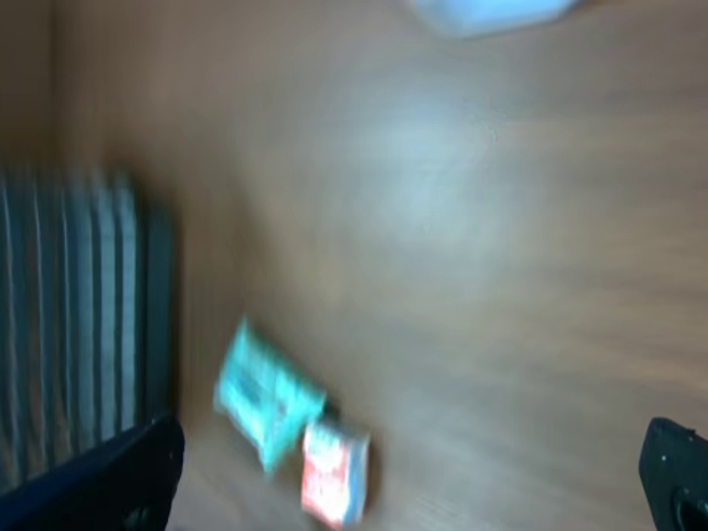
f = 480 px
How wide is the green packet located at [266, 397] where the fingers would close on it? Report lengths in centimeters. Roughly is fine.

7 centimeters

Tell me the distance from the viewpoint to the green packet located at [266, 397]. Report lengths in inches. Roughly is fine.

17 inches

